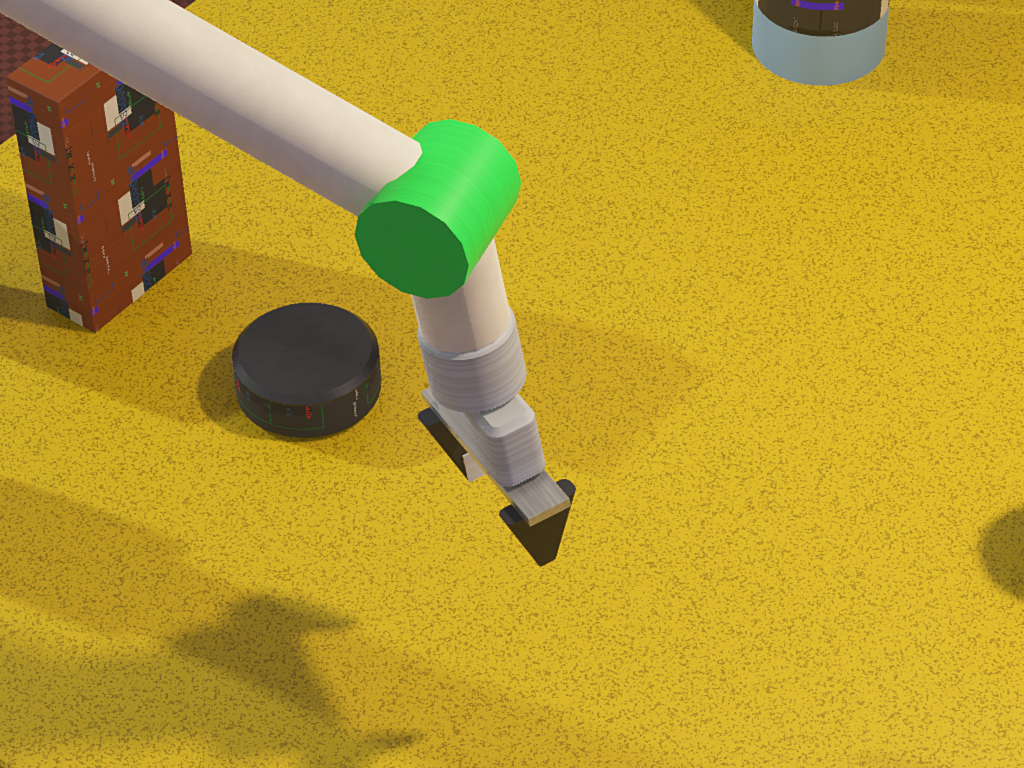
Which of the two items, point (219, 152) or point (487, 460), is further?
point (219, 152)

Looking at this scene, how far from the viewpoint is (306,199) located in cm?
184.9

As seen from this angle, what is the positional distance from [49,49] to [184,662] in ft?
1.187

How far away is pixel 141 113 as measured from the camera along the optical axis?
1709mm

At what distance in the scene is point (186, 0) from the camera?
313.6 centimetres

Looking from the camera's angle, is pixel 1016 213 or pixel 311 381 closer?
pixel 311 381

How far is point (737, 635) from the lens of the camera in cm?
158.7

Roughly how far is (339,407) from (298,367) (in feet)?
0.111

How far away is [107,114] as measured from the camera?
5.519 feet

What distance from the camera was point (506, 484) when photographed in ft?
4.696

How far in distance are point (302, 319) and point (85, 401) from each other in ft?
0.446

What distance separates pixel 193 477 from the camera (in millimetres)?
1678

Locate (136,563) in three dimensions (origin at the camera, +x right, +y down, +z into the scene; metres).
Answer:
(-0.208, 0.099, 1.632)

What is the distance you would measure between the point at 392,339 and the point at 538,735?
0.313 metres

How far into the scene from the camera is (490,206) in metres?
1.349

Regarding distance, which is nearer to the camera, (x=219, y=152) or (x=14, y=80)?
(x=14, y=80)

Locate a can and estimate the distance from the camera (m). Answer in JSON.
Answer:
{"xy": [307, 370], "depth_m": 1.688}

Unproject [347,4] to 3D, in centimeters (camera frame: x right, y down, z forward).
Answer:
(-11.1, -25.6, 199.1)
